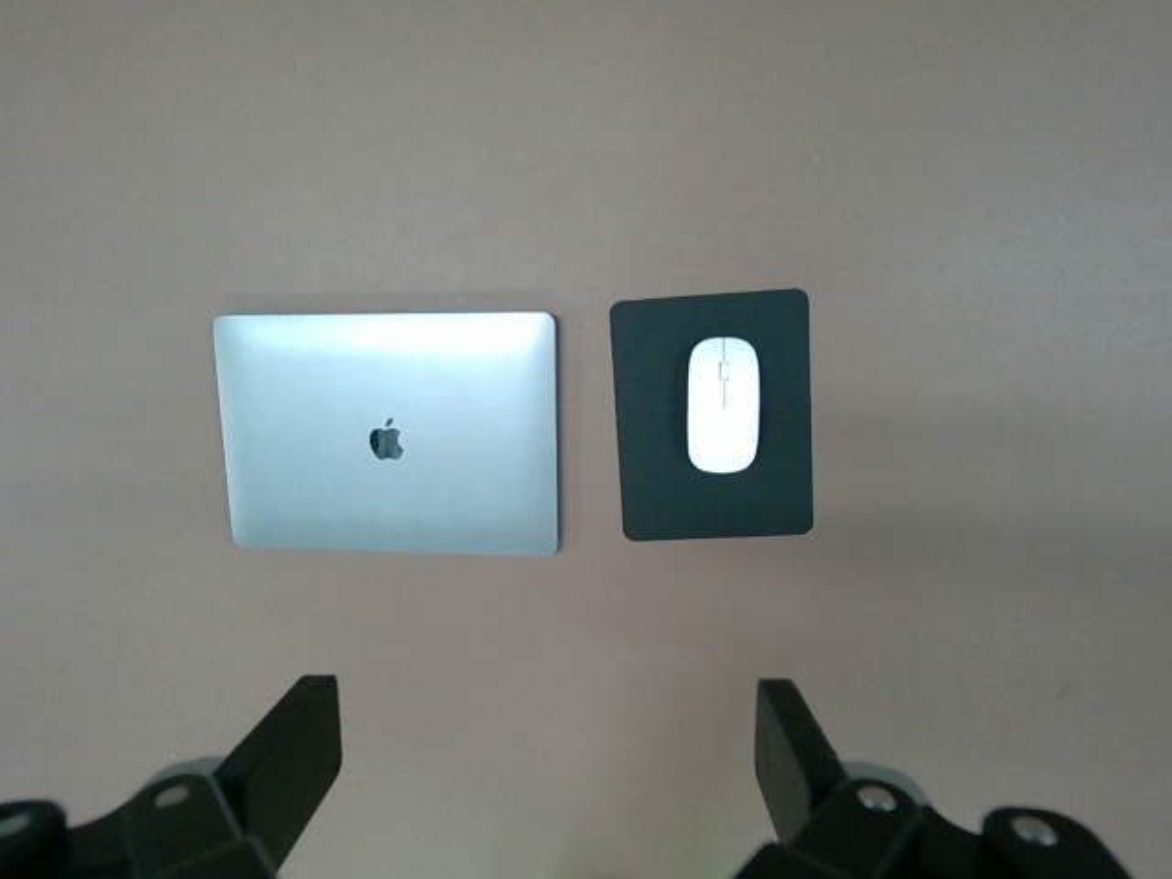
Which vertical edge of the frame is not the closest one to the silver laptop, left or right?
right
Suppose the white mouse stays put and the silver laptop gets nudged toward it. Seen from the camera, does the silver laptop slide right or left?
right
